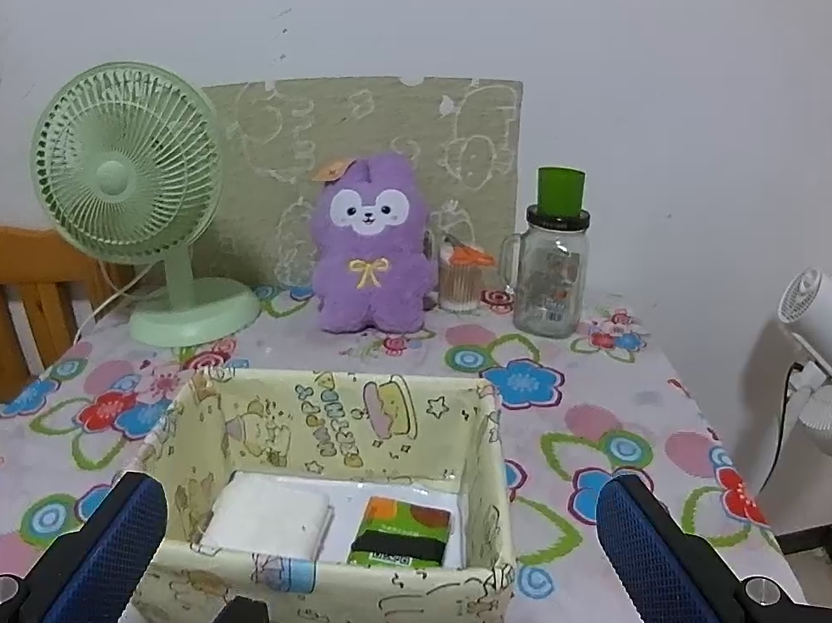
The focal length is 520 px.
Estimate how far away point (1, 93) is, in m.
0.608
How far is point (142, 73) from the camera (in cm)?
41.1
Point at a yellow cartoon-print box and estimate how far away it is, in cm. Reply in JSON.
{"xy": [372, 428], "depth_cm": 33.8}
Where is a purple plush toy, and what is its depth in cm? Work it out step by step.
Location: (372, 275)
Opposite edges: (318, 246), (422, 242)
Span in the image = sqrt((422 - 318)^2 + (246 - 242)^2) = 104 px
Physical span: about 12.0 cm
Depth = focal length * physical span / span in the image = 520 * 12.0 / 104 = 60.0 cm
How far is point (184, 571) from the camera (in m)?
0.203
